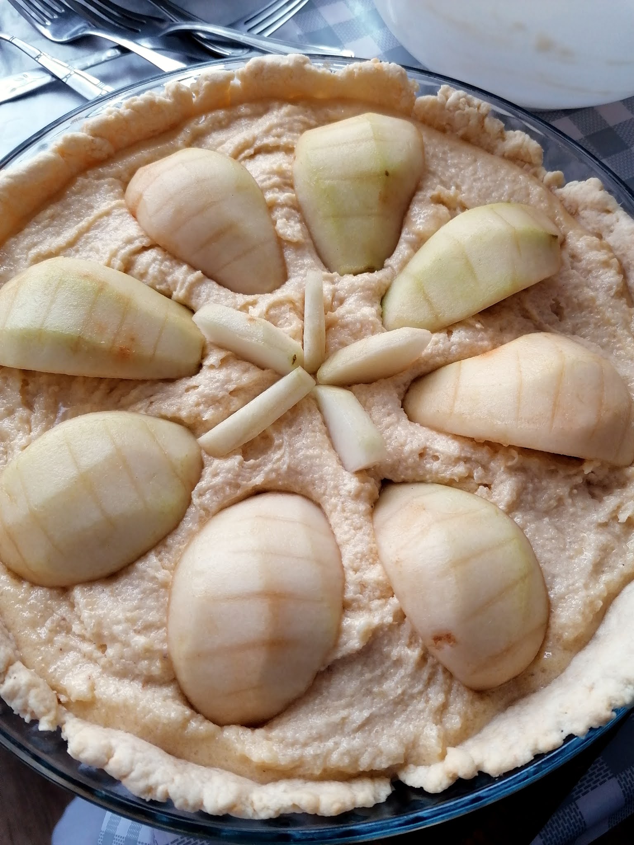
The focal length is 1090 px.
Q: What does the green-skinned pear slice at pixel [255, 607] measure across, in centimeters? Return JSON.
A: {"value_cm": 5.6}
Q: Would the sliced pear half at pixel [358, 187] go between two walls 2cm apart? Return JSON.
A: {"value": false}
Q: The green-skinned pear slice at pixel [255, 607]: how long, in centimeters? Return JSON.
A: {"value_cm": 7.9}
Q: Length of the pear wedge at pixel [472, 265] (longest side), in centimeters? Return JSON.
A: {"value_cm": 7.2}
